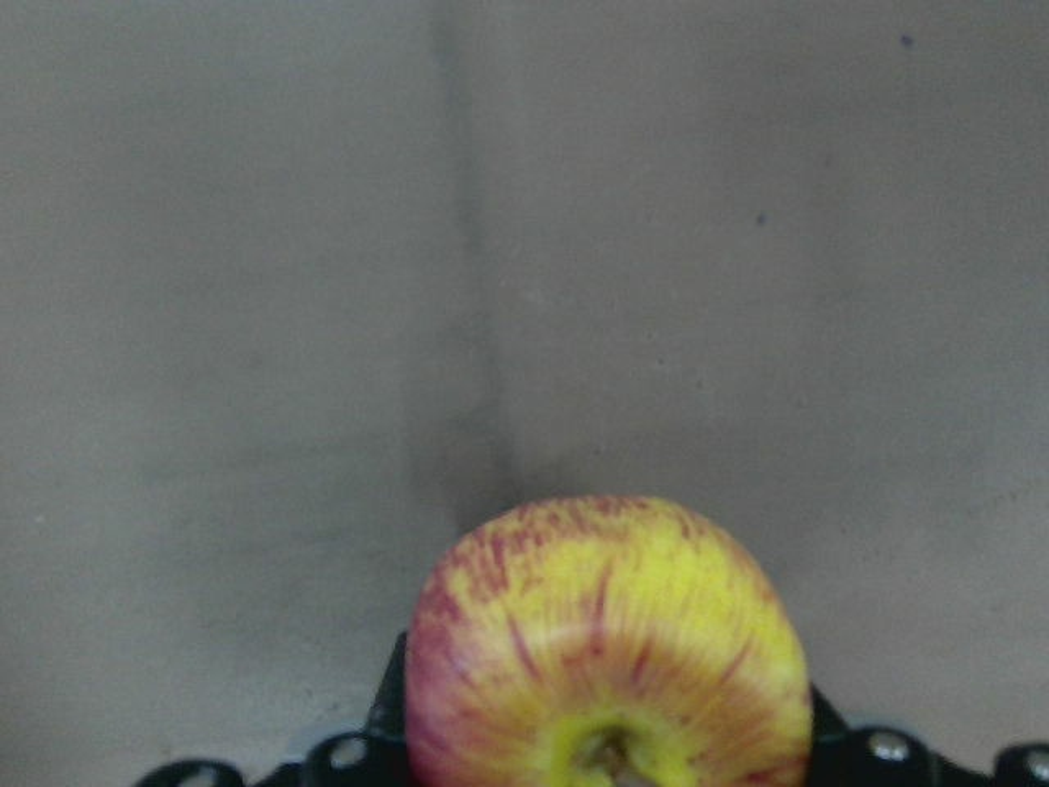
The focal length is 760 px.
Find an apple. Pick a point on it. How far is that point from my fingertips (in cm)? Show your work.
Where the fingertips would meet: pixel (583, 668), depth ~ 16.0 cm
Apple: pixel (602, 643), depth ~ 10.7 cm
Forward = object depth - fingertip depth = 10.7 - 16.0 = -5.3 cm
Right of the fingertips ~ -0.1 cm
Down from the fingertips ~ -2.2 cm
Straight-line distance = sqrt(forward**2 + right**2 + down**2) = sqrt((-5.3)**2 + (-0.1)**2 + (-2.2)**2) = 5.7 cm
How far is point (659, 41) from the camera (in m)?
0.162
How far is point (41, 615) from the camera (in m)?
0.173
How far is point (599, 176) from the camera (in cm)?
16.4
